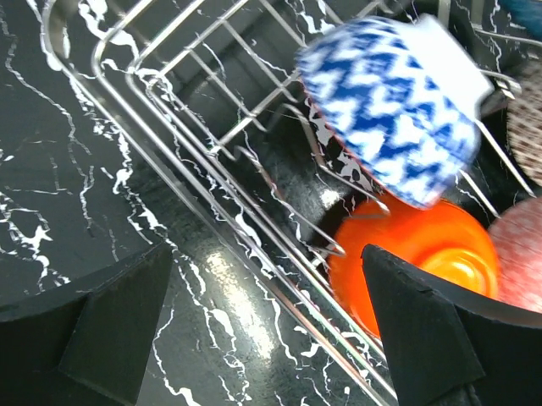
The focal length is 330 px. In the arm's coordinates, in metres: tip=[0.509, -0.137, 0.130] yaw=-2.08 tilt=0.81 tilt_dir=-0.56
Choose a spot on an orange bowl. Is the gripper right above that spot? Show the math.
Orange bowl: pixel (441, 238)
Going straight down, the gripper lands at: (262, 222)
Gap right in the image ≈ 0.101 m
Gap up in the image ≈ -0.001 m
Image right, in the arm's axes = (cos(yaw), sin(yaw)) = (cos(-2.08), sin(-2.08)) = (-0.487, -0.873)
Image up, in the arm's axes = (-sin(yaw), cos(yaw)) = (0.873, -0.487)
Move = gap right × image right + gap up × image up = 0.101 × (-0.487, -0.873) + (-0.001) × (0.873, -0.487) = (-0.050, -0.088) m
New position = tip + move = (0.509, -0.137) + (-0.050, -0.088) = (0.459, -0.225) m
Distance to move = √((-0.050)² + (-0.088)²) = 0.101 m
Lined up (within 0.02 m)? 0.101 ≥ 0.02, so no
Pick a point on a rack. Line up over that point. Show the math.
Rack: pixel (141, 105)
Going straight down, the gripper lands at: (262, 222)
Gap right in the image ≈ -0.094 m
Gap up in the image ≈ 0.090 m
Image right, in the arm's axes = (cos(yaw), sin(yaw)) = (cos(-2.08), sin(-2.08)) = (-0.487, -0.873)
Image up, in the arm's axes = (-sin(yaw), cos(yaw)) = (0.873, -0.487)
Move = gap right × image right + gap up × image up = -0.094 × (-0.487, -0.873) + 0.090 × (0.873, -0.487) = (0.124, 0.038) m
New position = tip + move = (0.509, -0.137) + (0.124, 0.038) = (0.633, -0.099) m
Distance to move = √(0.124² + 0.038²) = 0.130 m
Already lined up (within 0.02 m)? 0.130 ≥ 0.02, so no
